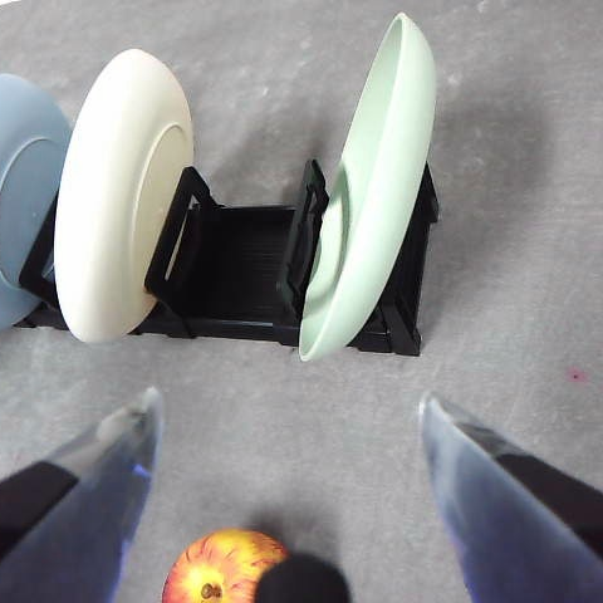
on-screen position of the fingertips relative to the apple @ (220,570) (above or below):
above
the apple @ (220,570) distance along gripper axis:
107 mm
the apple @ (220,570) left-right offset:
left: 37 mm
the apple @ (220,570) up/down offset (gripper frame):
down: 164 mm
